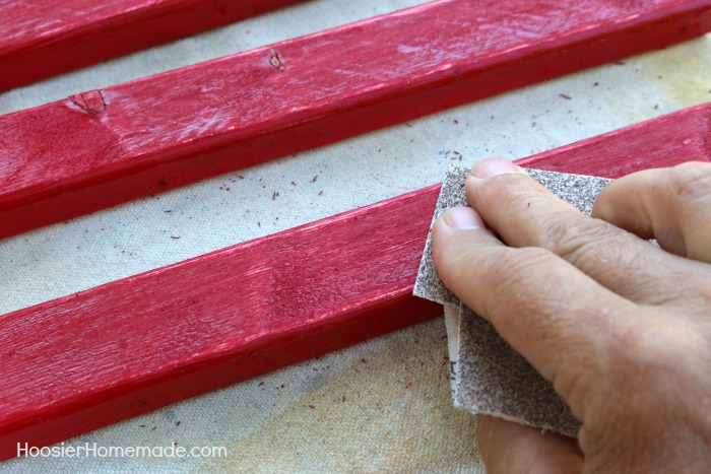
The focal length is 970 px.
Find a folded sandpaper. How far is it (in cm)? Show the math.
Location: (478, 339)
Opposite edges: (499, 416), (527, 171)
Span in pixels = sqrt((527 - 499)**2 + (416 - 171)**2) = 247 px
Actual span ~ 6.5 cm
Distance = focal length * actual span / span in pixels = 970 * 6.5 / 247 = 25.5 cm
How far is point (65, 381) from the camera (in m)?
0.28
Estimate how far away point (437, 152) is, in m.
0.33
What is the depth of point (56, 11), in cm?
33.2
